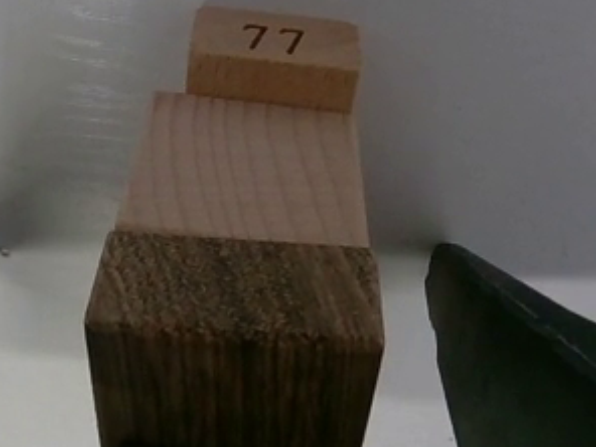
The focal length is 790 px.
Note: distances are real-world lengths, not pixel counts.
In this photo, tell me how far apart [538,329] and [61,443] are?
0.135 meters

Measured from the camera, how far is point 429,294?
155mm

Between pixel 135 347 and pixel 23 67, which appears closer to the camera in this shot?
pixel 135 347

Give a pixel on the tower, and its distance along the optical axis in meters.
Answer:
(238, 339), 0.079 meters

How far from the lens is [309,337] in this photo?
0.260 feet

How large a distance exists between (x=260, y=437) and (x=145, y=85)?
0.064 meters

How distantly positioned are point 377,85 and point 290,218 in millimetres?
44

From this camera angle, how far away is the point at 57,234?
0.149 meters

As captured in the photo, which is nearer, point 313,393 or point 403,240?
point 313,393

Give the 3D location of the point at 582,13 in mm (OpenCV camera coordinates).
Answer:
(42, -31, 119)

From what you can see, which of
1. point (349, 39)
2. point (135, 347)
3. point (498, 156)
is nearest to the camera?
point (135, 347)

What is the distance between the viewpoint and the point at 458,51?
0.405 ft

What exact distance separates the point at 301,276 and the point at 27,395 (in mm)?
124

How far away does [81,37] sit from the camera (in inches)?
4.77

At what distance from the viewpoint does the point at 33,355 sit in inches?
6.84

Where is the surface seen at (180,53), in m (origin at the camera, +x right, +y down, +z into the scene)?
(-0.019, -0.027, 0.123)

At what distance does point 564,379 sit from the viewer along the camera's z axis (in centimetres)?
9.3

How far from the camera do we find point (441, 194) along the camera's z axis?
14.3 cm
